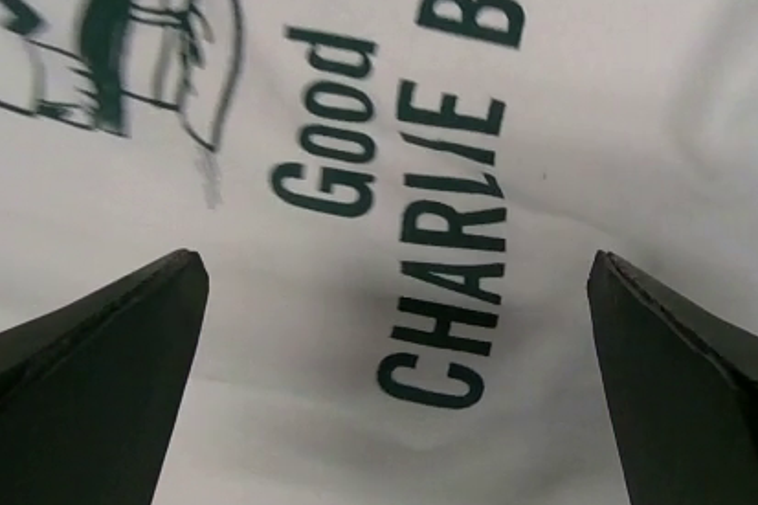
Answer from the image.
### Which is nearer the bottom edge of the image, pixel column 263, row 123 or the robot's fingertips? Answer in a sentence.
The robot's fingertips are closer to the bottom edge than pixel column 263, row 123.

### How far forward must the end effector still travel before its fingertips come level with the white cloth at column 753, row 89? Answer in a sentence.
Along the tool axis, the white cloth at column 753, row 89 sits beyond the tool tip by 6.3 centimeters.

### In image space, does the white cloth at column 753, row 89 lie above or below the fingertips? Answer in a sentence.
In the camera image, the white cloth at column 753, row 89 is above the fingertips.

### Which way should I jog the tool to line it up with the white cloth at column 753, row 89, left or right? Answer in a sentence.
To grasp the white cloth at column 753, row 89, the jaws have to slide right.

